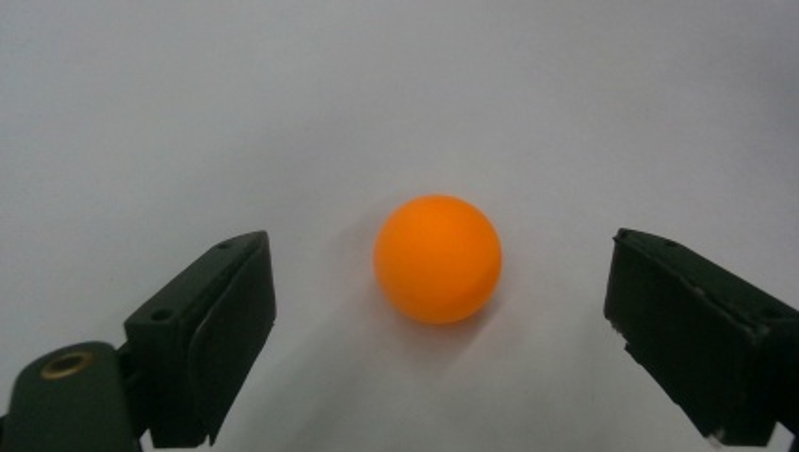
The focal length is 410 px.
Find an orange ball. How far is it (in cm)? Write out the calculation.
Location: (436, 245)
Opposite edges: (374, 259), (500, 259)
Size in pixels = 500 - 374 = 126 px
Real size ≈ 3.7 cm
Depth = focal length · real size / size in pixels = 410 · 3.7 / 126 = 12.0 cm
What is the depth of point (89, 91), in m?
0.179
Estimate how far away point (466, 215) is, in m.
0.120
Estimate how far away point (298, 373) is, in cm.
12.6
